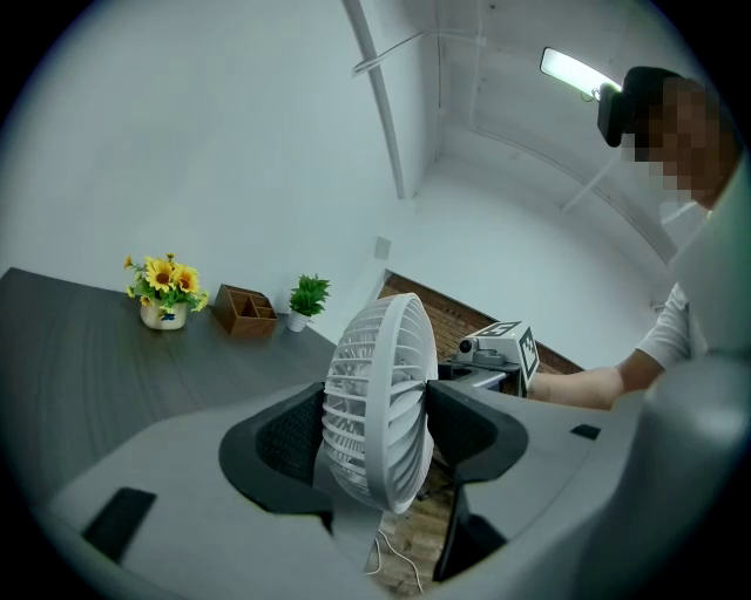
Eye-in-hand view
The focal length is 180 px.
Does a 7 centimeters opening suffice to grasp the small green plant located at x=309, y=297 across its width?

Nope.

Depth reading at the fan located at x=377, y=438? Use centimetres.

5.5

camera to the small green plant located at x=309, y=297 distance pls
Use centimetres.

78.0

